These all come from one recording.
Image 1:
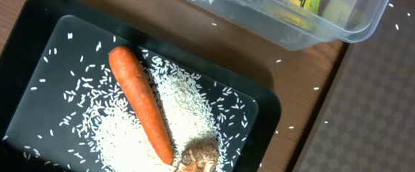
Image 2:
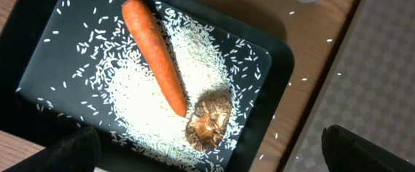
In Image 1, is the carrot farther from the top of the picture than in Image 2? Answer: yes
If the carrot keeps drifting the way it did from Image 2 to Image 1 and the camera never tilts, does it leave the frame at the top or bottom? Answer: bottom
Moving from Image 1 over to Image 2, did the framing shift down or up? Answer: down
